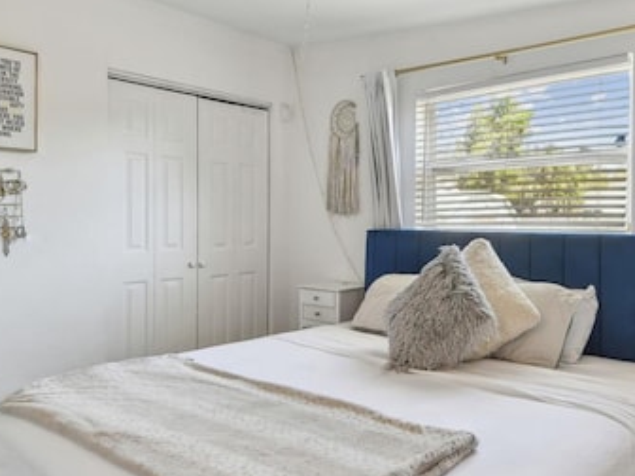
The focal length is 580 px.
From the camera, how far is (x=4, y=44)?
3.15m

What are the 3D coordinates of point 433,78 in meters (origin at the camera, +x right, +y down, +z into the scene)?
(0.77, -1.06, 3.73)

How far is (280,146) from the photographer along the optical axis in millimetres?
4558

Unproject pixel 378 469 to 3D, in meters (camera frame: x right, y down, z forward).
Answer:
(0.15, 0.55, 1.43)

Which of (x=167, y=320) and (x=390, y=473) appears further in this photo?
(x=167, y=320)

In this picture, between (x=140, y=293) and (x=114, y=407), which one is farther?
(x=140, y=293)

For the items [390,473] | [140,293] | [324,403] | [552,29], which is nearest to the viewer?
[390,473]

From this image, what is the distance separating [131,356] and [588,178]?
114 inches

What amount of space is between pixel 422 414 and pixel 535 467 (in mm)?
474

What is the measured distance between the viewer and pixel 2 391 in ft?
10.7

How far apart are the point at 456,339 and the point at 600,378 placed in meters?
0.60

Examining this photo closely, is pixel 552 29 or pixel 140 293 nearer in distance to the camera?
pixel 552 29

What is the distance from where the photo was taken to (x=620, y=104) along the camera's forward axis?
9.67ft

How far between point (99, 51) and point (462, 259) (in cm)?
240

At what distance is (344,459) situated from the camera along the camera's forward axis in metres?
1.50

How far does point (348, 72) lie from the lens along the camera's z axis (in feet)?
13.8

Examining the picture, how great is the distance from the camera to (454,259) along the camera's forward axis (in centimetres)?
263

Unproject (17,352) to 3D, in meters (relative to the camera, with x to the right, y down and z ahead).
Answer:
(-1.52, 0.58, 3.31)

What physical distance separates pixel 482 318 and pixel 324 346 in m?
0.82

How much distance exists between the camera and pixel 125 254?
372 cm

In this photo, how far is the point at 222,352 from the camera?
2.80 metres

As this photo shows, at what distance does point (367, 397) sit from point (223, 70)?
2761mm

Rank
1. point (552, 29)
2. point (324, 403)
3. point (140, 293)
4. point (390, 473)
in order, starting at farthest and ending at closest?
point (140, 293) → point (552, 29) → point (324, 403) → point (390, 473)
